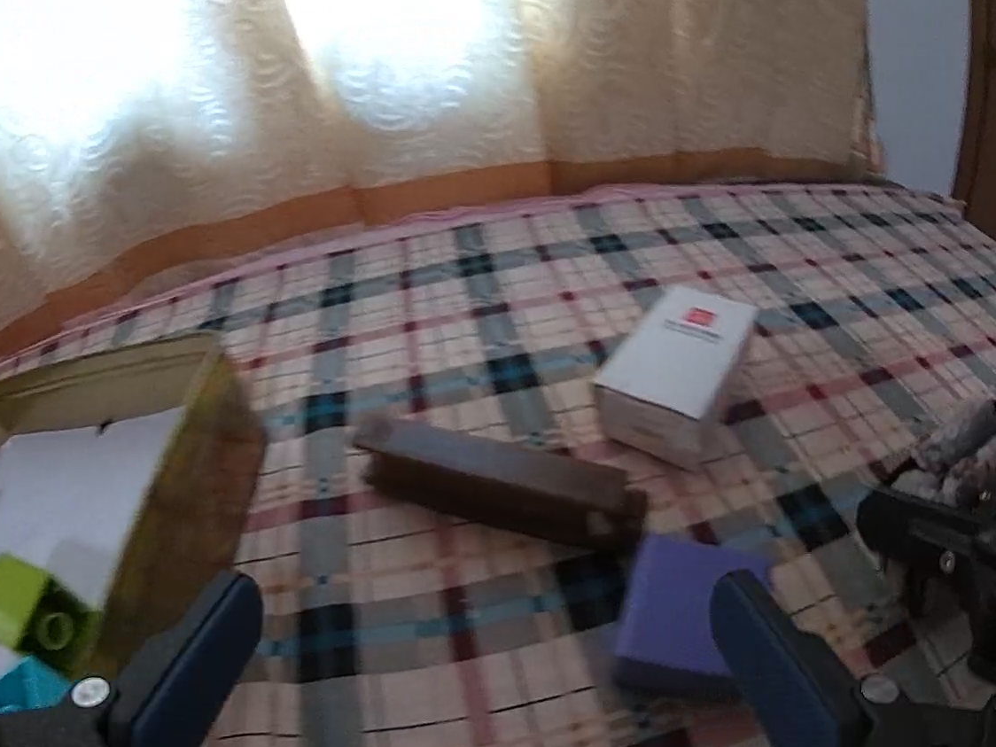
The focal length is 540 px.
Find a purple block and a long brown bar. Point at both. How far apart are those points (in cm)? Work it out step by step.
Purple block: pixel (687, 626), depth ≈ 12.2 cm
Long brown bar: pixel (500, 480), depth ≈ 16.0 cm
Offset across the image ≈ 5.7 cm
Depth offset = 16.0 - 12.2 = 3.8 cm
Total distance = √(offset across the image² + depth offset²) = √(5.7² + 3.8²) = 6.9 cm
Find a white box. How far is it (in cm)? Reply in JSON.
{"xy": [677, 368], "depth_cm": 18.4}
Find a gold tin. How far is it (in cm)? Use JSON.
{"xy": [180, 514], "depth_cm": 14.5}
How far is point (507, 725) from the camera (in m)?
0.127
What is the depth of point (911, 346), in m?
0.220
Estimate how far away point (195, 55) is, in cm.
25.5
